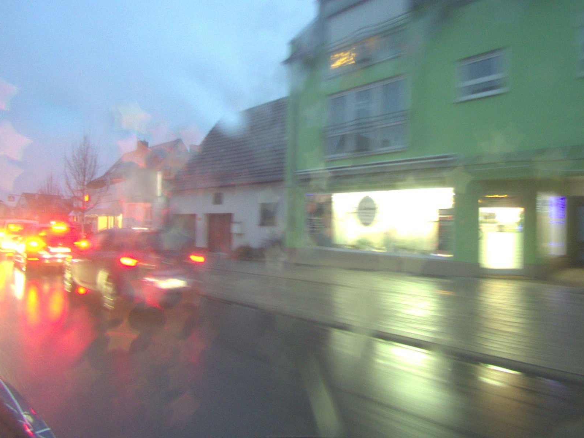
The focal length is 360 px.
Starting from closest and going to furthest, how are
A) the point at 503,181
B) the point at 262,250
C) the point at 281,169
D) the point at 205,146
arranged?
the point at 503,181
the point at 262,250
the point at 281,169
the point at 205,146

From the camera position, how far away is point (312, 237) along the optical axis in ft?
42.0

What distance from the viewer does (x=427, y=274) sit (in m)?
9.68

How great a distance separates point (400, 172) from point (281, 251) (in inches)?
245

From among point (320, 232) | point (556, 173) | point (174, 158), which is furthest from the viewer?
point (174, 158)

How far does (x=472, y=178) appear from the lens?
9.09 m

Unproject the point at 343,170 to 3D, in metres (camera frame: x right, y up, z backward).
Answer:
(1.64, 1.50, -11.56)

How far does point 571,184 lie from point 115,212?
92.2ft

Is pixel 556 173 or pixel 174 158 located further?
pixel 174 158

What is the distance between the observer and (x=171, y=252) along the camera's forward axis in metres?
6.82

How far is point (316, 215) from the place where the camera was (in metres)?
12.7

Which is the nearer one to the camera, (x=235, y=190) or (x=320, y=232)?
(x=320, y=232)

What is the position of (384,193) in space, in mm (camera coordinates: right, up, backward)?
(2803, 755, -10978)

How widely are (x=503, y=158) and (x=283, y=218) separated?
29.4 ft

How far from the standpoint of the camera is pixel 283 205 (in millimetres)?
15591

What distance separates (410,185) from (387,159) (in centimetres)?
102

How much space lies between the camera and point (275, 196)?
15.9 m

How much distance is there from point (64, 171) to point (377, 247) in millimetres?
19386

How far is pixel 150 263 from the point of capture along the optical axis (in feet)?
20.9

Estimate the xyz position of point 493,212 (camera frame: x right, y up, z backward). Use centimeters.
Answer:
(521, 16, -927)

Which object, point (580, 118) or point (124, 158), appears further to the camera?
point (124, 158)

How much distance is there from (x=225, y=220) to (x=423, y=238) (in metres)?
10.9

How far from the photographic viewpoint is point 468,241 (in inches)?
359
